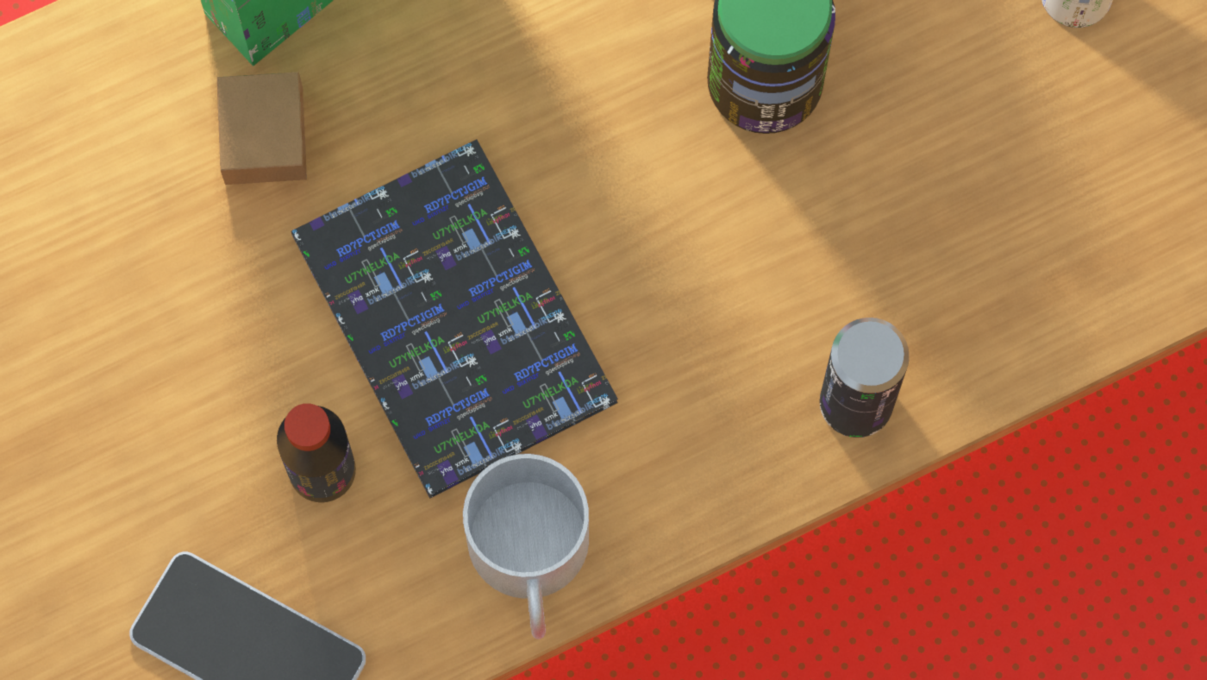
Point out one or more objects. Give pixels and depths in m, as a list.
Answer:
- can (863,377): 2.253 m
- mug (527,529): 2.357 m

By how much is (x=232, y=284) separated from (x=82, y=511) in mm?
196

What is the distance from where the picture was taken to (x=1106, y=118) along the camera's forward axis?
244.5 centimetres

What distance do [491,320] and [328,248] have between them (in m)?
0.131

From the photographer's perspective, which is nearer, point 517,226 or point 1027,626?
point 517,226

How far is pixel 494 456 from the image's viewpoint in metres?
2.364

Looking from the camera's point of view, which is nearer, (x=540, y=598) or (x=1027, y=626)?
(x=540, y=598)

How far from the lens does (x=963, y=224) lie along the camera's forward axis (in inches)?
95.38

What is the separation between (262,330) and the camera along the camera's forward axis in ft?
7.876

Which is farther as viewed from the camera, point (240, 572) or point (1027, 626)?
point (1027, 626)

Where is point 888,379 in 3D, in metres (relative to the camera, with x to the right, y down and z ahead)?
(0.193, 0.027, 2.252)

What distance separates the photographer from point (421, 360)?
2383 mm

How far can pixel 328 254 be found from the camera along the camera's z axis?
2404mm

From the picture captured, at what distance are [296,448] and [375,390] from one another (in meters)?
0.131

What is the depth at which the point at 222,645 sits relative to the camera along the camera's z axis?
2.330 metres

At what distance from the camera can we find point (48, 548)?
2.357 m

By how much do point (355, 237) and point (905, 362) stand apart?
16.60 inches

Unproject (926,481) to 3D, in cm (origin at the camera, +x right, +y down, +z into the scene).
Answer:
(29.1, 12.7, 299.9)
